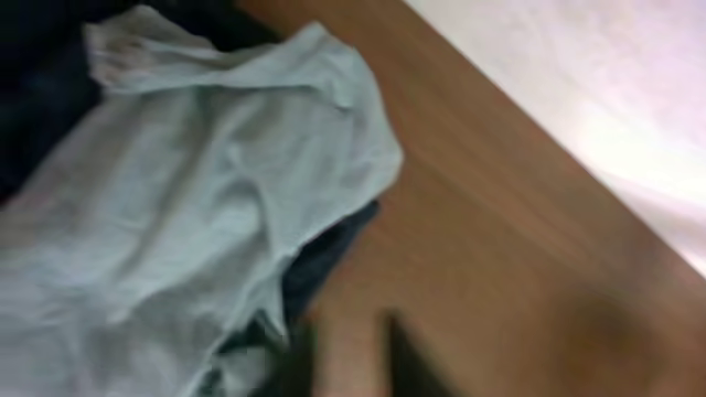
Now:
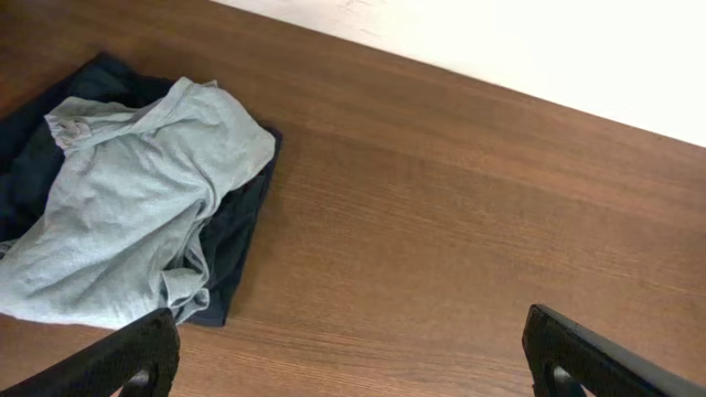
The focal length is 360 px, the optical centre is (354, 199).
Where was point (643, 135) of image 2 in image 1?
[673, 252]
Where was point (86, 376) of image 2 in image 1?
on the gripper
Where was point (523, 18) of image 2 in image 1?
[674, 122]
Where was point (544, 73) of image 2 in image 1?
[638, 173]
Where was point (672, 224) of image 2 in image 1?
[675, 344]
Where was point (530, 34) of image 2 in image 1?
[663, 138]
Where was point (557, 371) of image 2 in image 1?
on the gripper
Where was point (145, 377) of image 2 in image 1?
on the gripper
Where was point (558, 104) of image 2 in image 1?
[623, 201]
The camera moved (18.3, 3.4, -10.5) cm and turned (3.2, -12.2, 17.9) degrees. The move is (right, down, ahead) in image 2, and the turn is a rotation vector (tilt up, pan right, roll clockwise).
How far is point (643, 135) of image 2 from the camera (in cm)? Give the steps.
Same point in image 1: (673, 252)
Lens distortion: small
With the camera's turn undone = (673, 252) rotated by (-3.2, 12.2, -17.9) degrees = (850, 147)
Shift in x = 850 - 643 = 207 px
Pixels from centre = 850 - 354 = 496 px
Depth = (focal length × move right - pixels from centre × move ahead) / shift = (360 × 18.3 - 496 × (-10.5)) / 207 = (6588 - (-5208)) / 207 = 11796 / 207 = 57.0 cm
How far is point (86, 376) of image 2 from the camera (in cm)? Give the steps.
Same point in image 1: it moves with the camera, so can't triangulate
Depth by eye ≈ 6.4 cm
